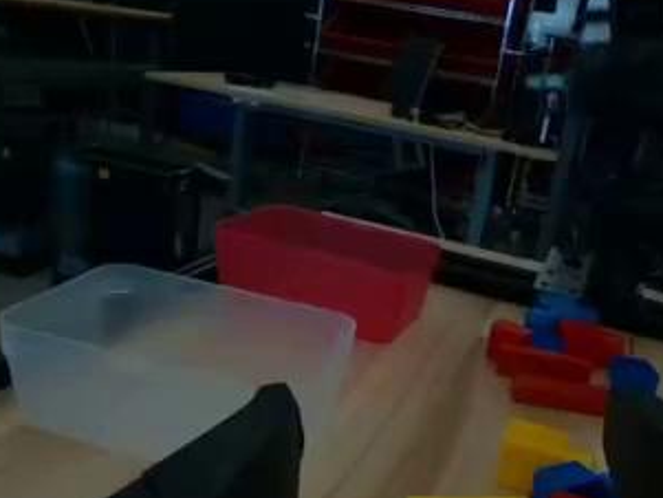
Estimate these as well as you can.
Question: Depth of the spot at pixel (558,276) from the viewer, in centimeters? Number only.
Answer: 72.7

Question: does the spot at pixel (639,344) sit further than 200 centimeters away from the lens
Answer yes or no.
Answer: no

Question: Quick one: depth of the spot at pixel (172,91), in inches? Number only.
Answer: 139.9

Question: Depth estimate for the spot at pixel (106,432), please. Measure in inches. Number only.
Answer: 16.2

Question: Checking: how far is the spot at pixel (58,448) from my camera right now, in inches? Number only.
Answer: 16.1

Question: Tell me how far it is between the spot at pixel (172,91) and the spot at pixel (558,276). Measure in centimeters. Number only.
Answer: 309.1

